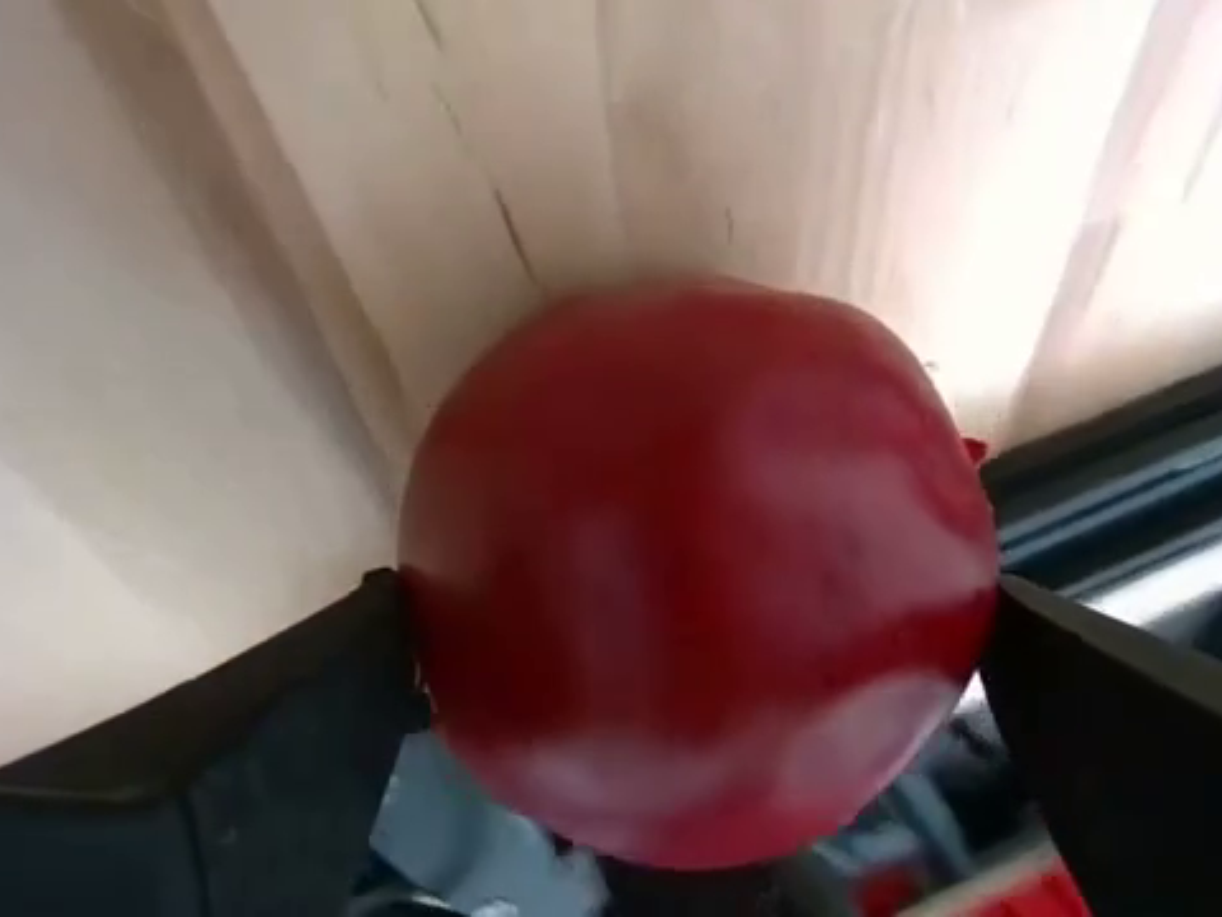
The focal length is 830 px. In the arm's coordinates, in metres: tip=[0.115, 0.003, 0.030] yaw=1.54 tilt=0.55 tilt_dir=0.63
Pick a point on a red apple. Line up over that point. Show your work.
Red apple: pixel (698, 546)
Going straight down, the gripper lands at: (591, 382)
Offset right in the picture ≈ -0.008 m, after correcting for the viewing angle (in raw pixels, the point is right of the landing spot)
Offset up in the picture ≈ 0.026 m, after correcting for the viewing angle (in raw pixels, the point is below the landing spot)
Picture right, in the arm's axes = (cos(yaw), sin(yaw)) = (cos(1.54), sin(1.54)) = (0.031, 1.000)
Picture up, in the arm's axes = (-sin(yaw), cos(yaw)) = (-1.000, 0.031)
Move = offset right × picture right + offset up × picture up = -0.008 × (0.031, 1.000) + 0.026 × (-1.000, 0.031) = (-0.026, -0.007) m
Goal = tip + move = (0.115, 0.003) + (-0.026, -0.007) = (0.089, -0.004) m
Distance to move = √((-0.026)² + (-0.007)²) = 0.027 m
Lined up before the move (within 0.02 m)? 0.027 ≥ 0.02, so no
